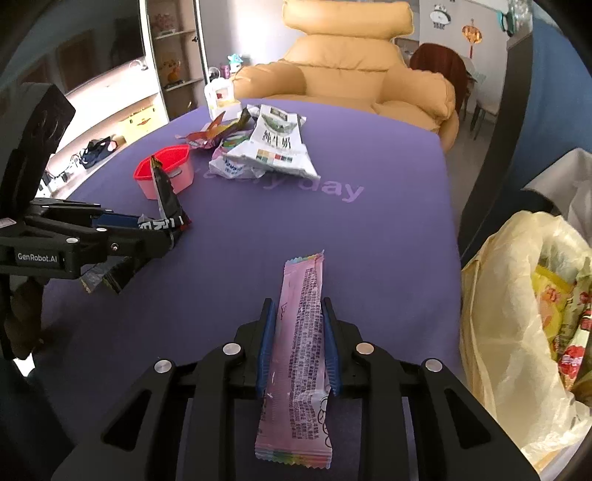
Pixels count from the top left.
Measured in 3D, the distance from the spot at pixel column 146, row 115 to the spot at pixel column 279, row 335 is 194 centimetres.
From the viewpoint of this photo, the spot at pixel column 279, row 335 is 10 centimetres away.
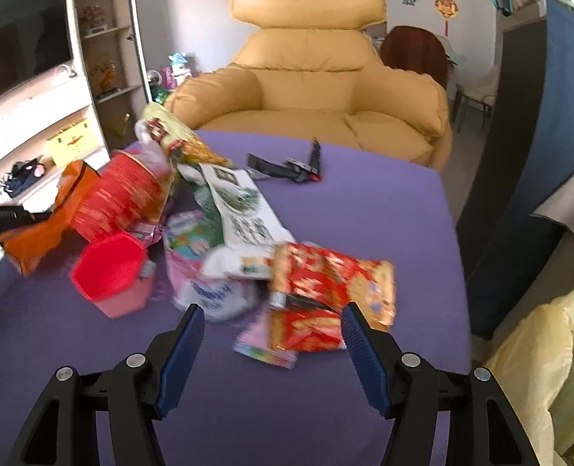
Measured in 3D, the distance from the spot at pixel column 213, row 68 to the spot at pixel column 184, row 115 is 218 centimetres.
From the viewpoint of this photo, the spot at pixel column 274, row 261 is 17 centimetres away.
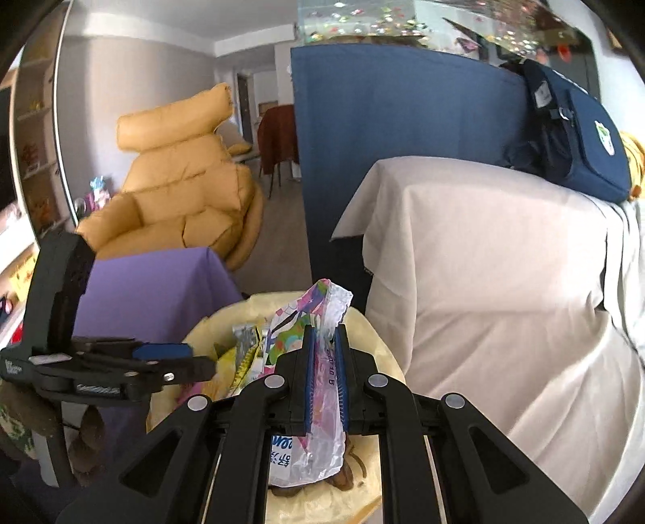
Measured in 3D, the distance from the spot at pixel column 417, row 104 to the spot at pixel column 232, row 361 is 55 centimetres.
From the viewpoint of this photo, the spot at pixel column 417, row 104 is 41 centimetres away.
